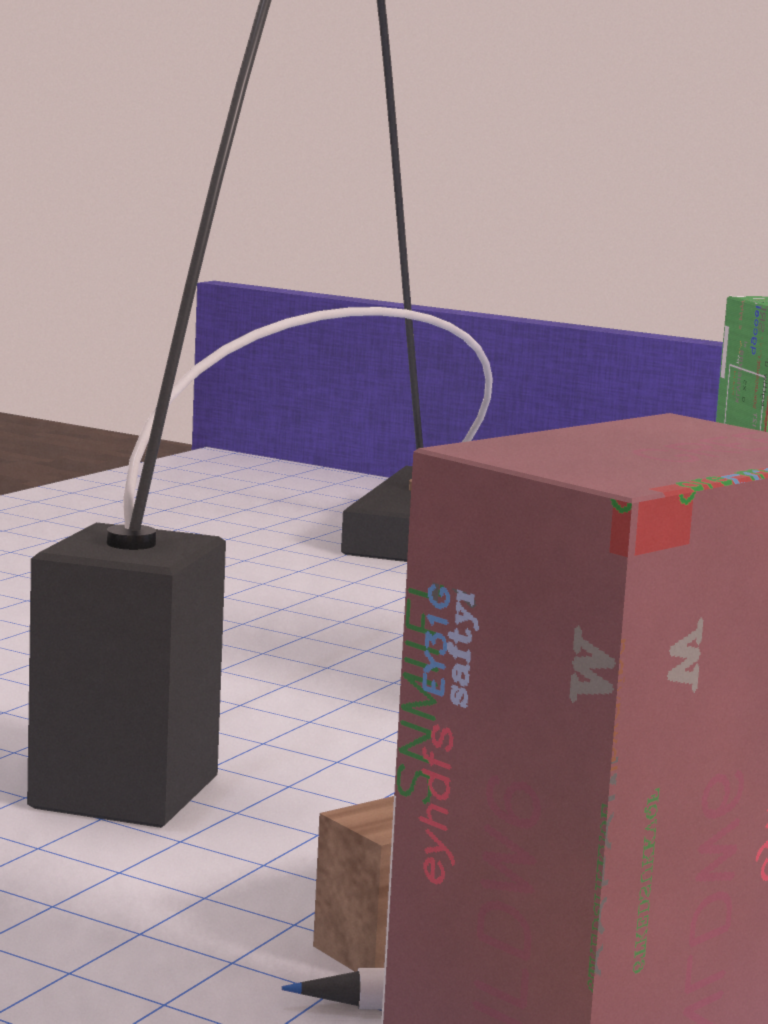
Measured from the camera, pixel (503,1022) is 450 mm away.
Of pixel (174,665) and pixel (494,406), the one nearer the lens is pixel (174,665).
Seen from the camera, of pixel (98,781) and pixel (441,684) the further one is pixel (98,781).
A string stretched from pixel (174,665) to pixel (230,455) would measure 654 mm.
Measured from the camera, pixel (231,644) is 912 mm away.
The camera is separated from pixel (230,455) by 1332 mm.
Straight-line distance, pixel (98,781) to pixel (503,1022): 275 mm.
